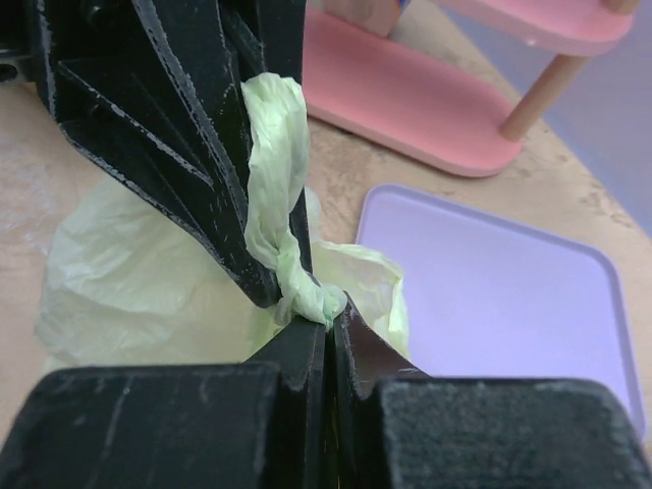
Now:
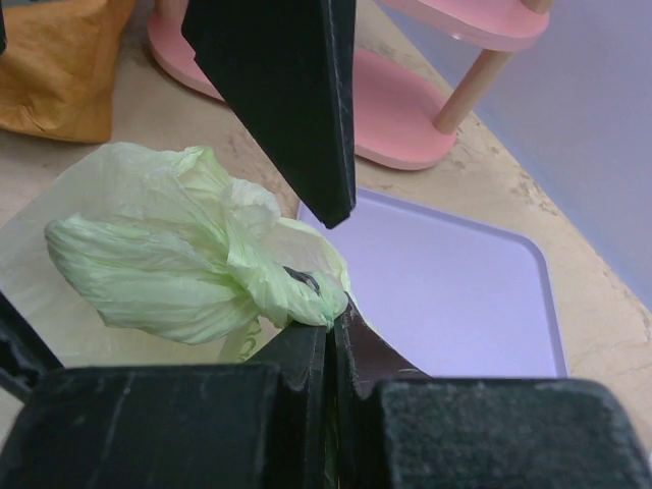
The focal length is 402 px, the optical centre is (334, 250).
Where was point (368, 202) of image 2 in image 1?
[428, 207]
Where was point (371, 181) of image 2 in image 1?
[434, 187]
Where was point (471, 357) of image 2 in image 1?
[532, 369]
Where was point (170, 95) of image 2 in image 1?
hidden
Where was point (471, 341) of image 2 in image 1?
[532, 353]
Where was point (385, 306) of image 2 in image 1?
[444, 312]
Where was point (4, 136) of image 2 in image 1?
hidden
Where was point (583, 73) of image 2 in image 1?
out of view
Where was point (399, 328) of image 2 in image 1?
[458, 335]
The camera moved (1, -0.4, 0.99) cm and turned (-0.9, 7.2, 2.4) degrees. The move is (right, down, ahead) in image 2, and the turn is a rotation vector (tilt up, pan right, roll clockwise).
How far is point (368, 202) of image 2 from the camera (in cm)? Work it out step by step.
In image 1: (428, 207)
Lens distortion: small
Corrected for the turn = (428, 207) rotated by (0.9, -7.2, -2.4) degrees = (374, 199)
Parallax in x = 374 − 368 = 6 px, too small to triangulate
Depth by eye ≈ 45.3 cm
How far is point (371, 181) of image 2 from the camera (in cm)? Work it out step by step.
In image 1: (434, 187)
Lens distortion: small
Corrected for the turn = (434, 187) rotated by (0.9, -7.2, -2.4) degrees = (379, 179)
Parallax in x = 379 − 371 = 8 px, too small to triangulate
Depth by eye ≈ 47.1 cm
